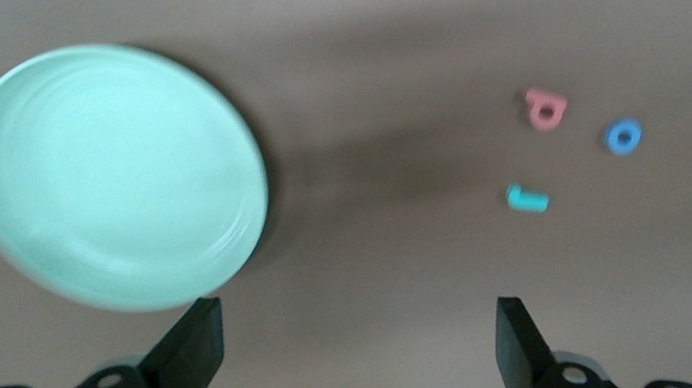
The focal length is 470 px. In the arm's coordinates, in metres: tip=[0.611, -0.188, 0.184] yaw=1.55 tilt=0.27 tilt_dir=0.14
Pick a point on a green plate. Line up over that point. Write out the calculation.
Green plate: pixel (121, 175)
Spot straight below the gripper: (363, 126)
Offset right in the picture ≈ -0.177 m
Offset up in the picture ≈ -0.029 m
Picture right, in the arm's axes = (cos(yaw), sin(yaw)) = (cos(1.55), sin(1.55)) = (0.021, 1.000)
Picture up, in the arm's axes = (-sin(yaw), cos(yaw)) = (-1.000, 0.021)
Move = offset right × picture right + offset up × picture up = -0.177 × (0.021, 1.000) + (-0.029) × (-1.000, 0.021) = (0.025, -0.178) m
Goal = tip + move = (0.611, -0.188) + (0.025, -0.178) = (0.636, -0.366) m
Length of the move = √(0.025² + (-0.178)²) = 0.180 m
Lined up before moving (within 0.02 m)? 0.180 ≥ 0.02, so no
